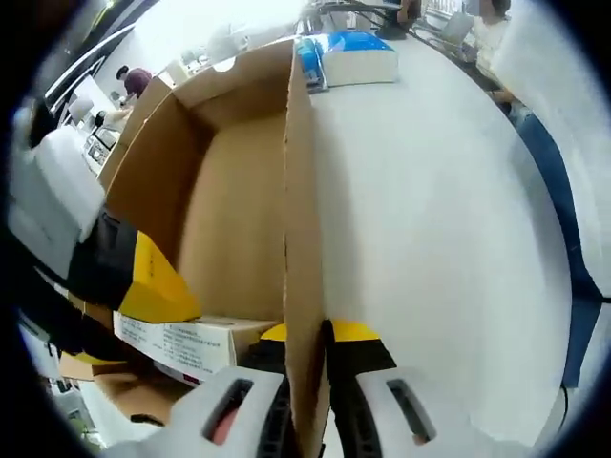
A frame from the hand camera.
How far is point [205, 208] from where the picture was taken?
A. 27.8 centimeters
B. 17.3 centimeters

B. 17.3 centimeters

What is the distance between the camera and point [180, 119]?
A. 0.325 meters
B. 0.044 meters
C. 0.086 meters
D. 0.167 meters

D. 0.167 meters

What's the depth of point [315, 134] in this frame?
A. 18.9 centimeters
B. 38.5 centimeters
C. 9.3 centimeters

A. 18.9 centimeters

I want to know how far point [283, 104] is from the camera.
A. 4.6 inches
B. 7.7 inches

B. 7.7 inches

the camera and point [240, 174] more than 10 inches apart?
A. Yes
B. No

B. No

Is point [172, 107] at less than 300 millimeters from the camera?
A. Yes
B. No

A. Yes

